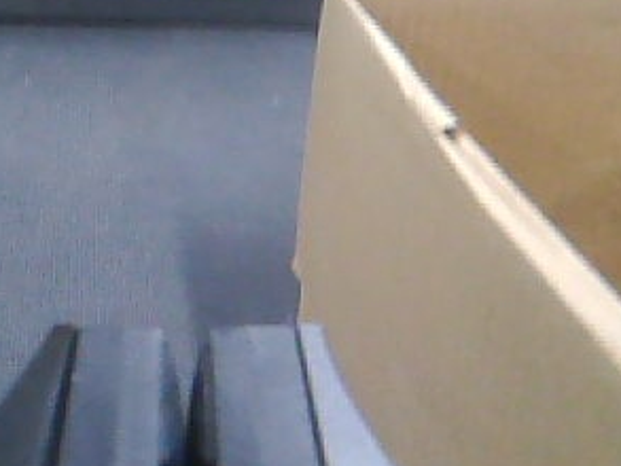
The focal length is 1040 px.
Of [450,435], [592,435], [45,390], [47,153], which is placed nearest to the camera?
[45,390]

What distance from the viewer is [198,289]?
0.604m

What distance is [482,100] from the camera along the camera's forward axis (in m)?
0.524

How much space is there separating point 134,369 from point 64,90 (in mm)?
758

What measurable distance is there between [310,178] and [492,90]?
3.92 inches

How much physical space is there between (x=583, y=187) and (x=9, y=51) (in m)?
0.516

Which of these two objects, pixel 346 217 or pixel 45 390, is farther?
pixel 346 217

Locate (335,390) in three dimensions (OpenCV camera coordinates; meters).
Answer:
(0.002, 0.013, 0.092)

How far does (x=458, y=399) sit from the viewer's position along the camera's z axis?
0.332 meters

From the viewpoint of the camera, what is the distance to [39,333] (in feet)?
1.792

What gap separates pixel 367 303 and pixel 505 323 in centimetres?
12.4

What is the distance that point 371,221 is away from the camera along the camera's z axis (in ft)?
1.339

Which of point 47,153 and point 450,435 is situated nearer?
point 450,435

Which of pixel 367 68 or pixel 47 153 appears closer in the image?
pixel 367 68

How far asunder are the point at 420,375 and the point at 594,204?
244 mm

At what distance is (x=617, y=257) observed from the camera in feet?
1.946

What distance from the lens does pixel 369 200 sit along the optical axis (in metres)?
0.411

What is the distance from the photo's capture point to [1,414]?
0.087 m

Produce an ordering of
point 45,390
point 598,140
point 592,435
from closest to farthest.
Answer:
1. point 45,390
2. point 592,435
3. point 598,140

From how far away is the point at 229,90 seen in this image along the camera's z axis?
33.77 inches

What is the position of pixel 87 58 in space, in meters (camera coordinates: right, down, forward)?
(-0.191, -0.149, 0.879)

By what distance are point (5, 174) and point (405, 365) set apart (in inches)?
15.73

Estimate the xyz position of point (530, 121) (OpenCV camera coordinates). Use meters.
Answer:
(0.108, -0.056, 0.535)
